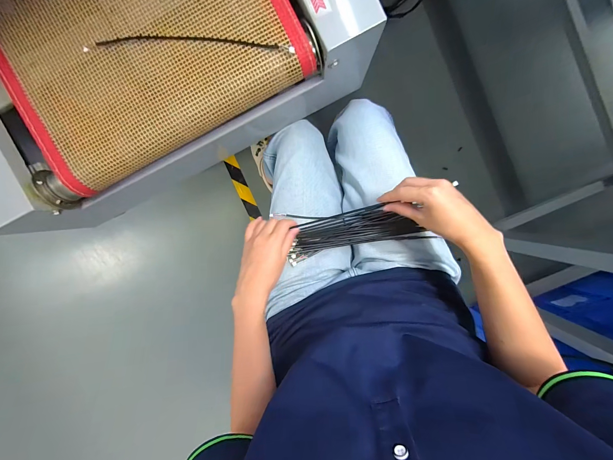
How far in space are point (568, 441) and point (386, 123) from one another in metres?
0.455

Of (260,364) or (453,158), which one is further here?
(453,158)

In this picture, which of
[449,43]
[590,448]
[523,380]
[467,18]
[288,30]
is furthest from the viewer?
[467,18]

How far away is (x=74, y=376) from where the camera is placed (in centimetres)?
150.6

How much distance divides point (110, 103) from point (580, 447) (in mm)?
587

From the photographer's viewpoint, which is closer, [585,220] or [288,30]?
[288,30]

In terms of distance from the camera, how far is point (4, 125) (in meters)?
0.376

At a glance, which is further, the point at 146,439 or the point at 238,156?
the point at 146,439

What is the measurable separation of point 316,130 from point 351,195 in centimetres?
15.4

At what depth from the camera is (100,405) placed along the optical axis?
160.0 cm

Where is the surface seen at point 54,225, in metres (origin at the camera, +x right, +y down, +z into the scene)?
(-0.449, -0.008, 0.465)

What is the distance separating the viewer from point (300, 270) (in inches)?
16.88

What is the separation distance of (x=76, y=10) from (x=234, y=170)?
60.1 centimetres

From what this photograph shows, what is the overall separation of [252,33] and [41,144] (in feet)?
1.077

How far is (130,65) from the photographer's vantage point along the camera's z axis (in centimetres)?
35.6

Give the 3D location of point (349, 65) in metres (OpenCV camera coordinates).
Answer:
(0.076, -0.295, 0.468)

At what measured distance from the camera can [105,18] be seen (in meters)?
0.351

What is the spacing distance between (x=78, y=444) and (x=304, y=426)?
207.1 centimetres

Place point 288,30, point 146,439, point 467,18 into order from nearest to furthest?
point 288,30 < point 467,18 < point 146,439

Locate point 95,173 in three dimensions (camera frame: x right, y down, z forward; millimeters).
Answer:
(-301, -80, 372)

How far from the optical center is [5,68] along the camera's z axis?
1.175 feet

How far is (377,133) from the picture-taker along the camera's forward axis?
1.514ft

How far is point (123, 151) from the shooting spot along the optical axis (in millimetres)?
376
